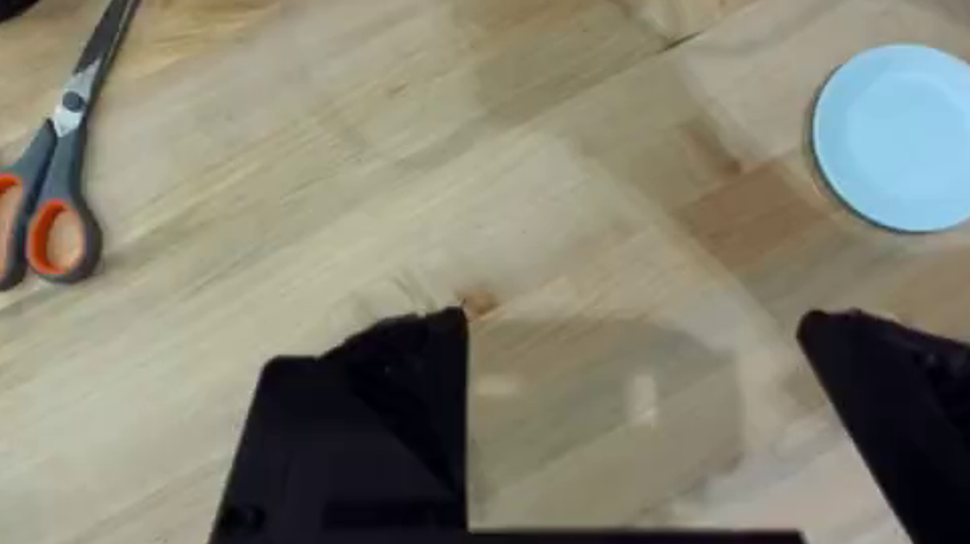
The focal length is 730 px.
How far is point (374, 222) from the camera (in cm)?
43.4
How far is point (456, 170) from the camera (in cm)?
43.8
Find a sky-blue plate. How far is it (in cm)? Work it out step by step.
Position in the image: (910, 113)
Endpoints: (912, 45), (912, 230)
Apparent span = 230 - 45 = 185 px
Physical span: about 11.4 cm
Depth = focal length * physical span / apparent span = 730 * 11.4 / 185 = 45.0 cm
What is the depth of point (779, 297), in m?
0.42
